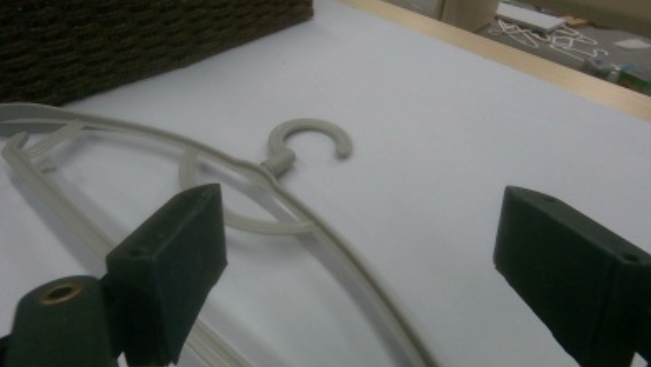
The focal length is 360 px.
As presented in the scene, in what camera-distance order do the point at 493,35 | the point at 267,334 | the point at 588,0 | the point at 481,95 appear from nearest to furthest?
1. the point at 267,334
2. the point at 481,95
3. the point at 588,0
4. the point at 493,35

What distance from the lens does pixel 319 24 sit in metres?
0.452

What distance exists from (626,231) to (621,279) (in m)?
0.220

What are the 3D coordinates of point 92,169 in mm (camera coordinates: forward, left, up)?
(269, 173, 11)

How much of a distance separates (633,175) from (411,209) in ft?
0.574

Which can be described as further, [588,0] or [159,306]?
[588,0]

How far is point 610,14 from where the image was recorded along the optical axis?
4.120 ft

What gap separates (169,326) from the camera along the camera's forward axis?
2.74 inches

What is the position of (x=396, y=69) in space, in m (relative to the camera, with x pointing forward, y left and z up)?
(0.377, -0.074, 0.120)

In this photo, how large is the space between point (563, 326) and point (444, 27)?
0.494m

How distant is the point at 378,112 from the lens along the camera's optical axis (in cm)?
32.2

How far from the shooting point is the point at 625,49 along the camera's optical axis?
1830mm

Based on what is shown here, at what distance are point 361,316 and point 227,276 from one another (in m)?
0.079

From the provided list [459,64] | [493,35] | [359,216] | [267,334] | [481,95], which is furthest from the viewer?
[493,35]

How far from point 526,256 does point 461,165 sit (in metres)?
0.197

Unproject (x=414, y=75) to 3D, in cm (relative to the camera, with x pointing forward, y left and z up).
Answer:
(36.6, -9.1, 10.9)

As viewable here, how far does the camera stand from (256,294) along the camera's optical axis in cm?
20.1

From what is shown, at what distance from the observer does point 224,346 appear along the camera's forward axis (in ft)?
0.596

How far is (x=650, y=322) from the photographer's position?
0.065m

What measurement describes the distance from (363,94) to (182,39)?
18.9 cm

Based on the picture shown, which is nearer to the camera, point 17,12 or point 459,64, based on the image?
point 17,12

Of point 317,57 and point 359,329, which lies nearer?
point 359,329

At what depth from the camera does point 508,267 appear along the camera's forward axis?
96 millimetres
